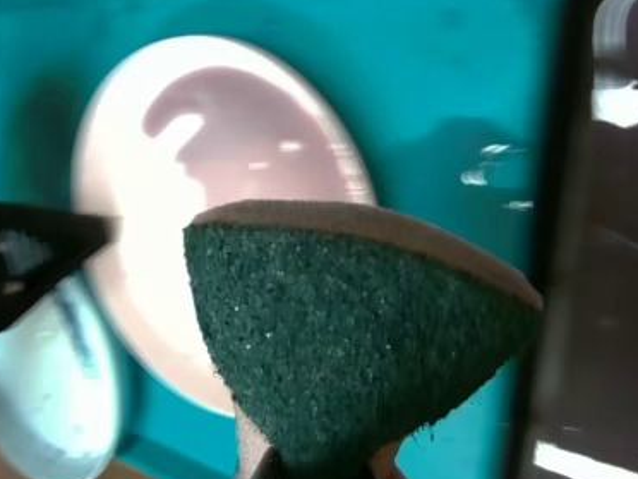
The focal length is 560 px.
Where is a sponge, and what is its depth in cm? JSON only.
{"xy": [364, 313], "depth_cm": 7.8}
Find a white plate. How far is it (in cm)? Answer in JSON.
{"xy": [211, 131], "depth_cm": 27.0}
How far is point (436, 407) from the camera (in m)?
0.083
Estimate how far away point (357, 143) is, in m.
0.233
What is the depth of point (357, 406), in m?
0.080
